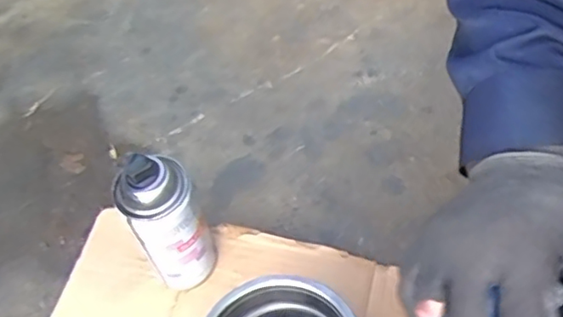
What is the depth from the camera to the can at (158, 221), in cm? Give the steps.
Opposite edges: (131, 155), (207, 277)
Actual size across the line of sight ≈ 11.6 cm
Apparent size = √((207 - 131)² + (277 - 155)²) = 144 px
Focal length ≈ 600 px
Depth = focal length × actual size / apparent size = 600 × 11.6 / 144 = 48.3 cm
